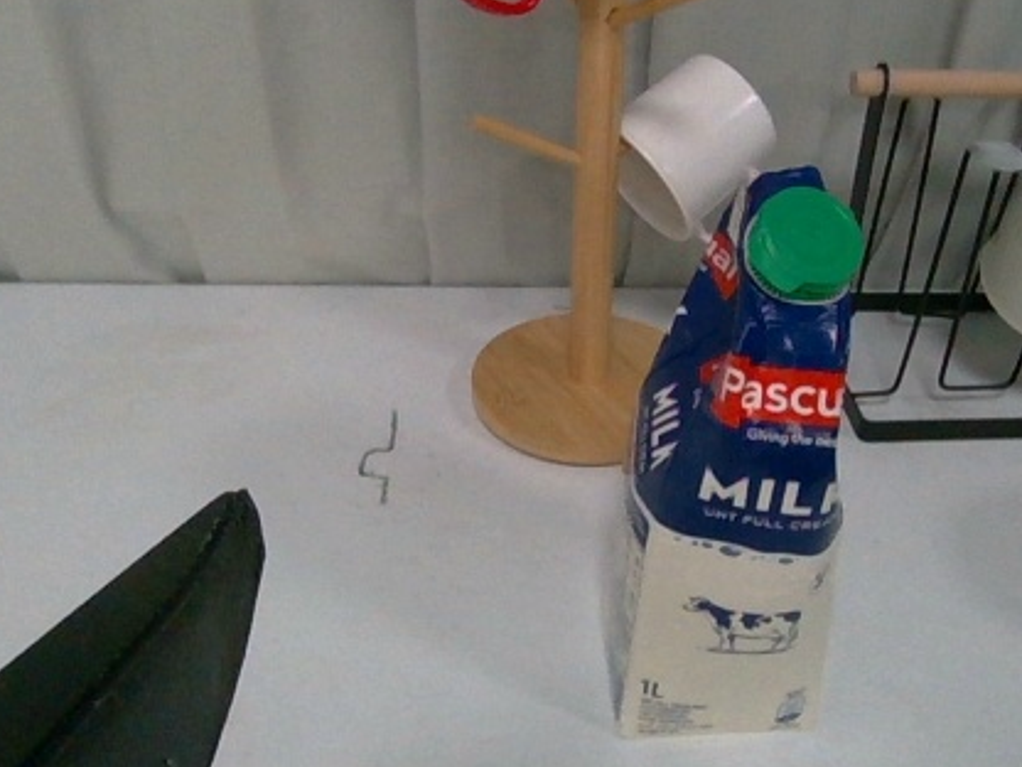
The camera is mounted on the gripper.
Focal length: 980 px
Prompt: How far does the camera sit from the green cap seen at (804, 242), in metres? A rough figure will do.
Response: Approximately 0.27m

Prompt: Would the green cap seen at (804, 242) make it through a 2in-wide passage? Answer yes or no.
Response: Yes

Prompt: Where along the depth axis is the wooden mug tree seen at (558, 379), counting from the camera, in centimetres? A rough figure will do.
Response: Approximately 53cm

